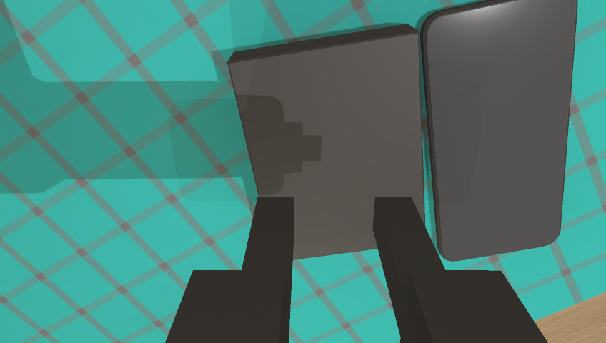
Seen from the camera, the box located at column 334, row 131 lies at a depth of 21.6 cm.
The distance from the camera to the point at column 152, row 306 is 29.9 cm.
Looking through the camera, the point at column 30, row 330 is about 30.8 cm away.
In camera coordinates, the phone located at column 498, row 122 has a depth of 23.2 cm.
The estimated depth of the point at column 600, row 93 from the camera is 23.4 cm.
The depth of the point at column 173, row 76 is 22.7 cm.
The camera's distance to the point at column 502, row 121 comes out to 23.2 cm.
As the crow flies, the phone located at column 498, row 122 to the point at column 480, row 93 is 2.0 cm.
